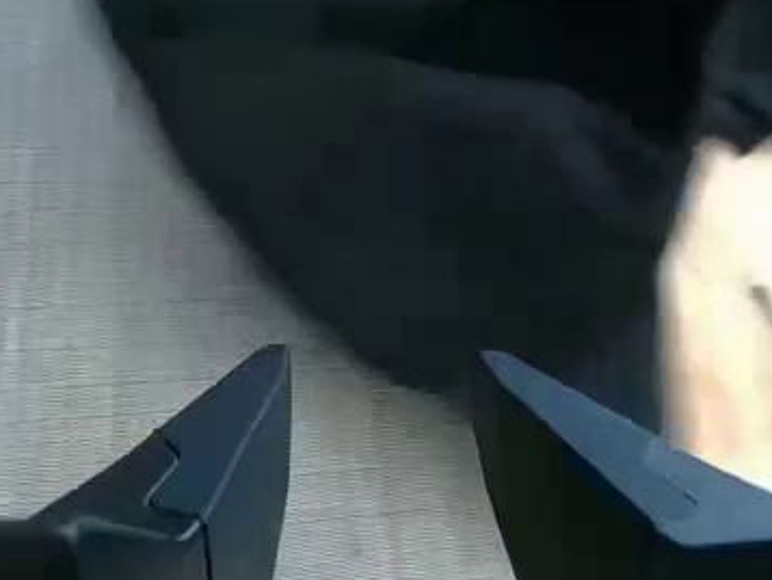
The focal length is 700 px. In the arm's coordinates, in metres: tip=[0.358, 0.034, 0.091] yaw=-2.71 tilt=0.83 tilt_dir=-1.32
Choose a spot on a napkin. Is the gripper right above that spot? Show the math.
Napkin: at (429, 104)
Going straight down, the gripper lands at: (288, 477)
Error right in the image ≈ 0.040 m
Error up in the image ≈ 0.115 m
Image right, in the arm's axes = (cos(yaw), sin(yaw)) = (cos(-2.71), sin(-2.71)) = (-0.908, -0.418)
Image up, in the arm's axes = (-sin(yaw), cos(yaw)) = (0.418, -0.908)
Move = error right * image right + error up * image up = 0.040 * (-0.908, -0.418) + 0.115 * (0.418, -0.908) = (0.012, -0.121) m
Target = tip + move = (0.358, 0.034) + (0.012, -0.121) = (0.370, -0.087) m
Length of the move = sqrt(0.012^2 + (-0.121)^2) = 0.122 m
Lined up (within 0.02 m)? 0.122 >= 0.02, so no
